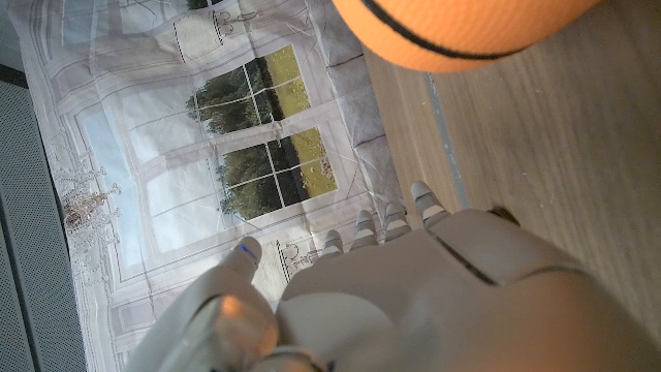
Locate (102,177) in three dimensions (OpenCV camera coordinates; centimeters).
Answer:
(-54.0, -3.3, 55.7)

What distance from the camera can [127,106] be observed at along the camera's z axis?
1.743 feet

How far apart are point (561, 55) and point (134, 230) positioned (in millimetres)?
712

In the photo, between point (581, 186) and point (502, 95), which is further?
point (502, 95)

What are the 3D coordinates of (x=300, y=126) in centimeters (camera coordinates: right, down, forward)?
(-6.1, -14.2, 54.2)

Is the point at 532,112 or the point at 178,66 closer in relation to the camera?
the point at 532,112

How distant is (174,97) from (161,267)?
357mm

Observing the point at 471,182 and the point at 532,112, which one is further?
the point at 471,182

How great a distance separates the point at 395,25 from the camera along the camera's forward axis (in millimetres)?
74

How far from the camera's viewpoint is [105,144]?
546mm

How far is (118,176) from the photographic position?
545 mm

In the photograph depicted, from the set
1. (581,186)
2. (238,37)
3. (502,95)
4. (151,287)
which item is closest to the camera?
(581,186)

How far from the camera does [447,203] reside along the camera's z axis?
0.300 meters

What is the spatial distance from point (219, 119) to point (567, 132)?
570 mm

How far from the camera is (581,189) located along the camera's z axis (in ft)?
0.419

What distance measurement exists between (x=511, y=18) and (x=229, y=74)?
2.025 ft

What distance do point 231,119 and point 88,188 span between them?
0.398 m

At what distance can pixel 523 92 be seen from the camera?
0.485 feet

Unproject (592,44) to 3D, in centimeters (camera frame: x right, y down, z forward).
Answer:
(12.3, -6.2, 10.6)

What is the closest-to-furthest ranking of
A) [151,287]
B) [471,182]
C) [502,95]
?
[502,95] < [471,182] < [151,287]

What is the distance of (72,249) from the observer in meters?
0.583

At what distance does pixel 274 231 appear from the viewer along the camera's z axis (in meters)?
0.493

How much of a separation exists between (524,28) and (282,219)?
465 millimetres
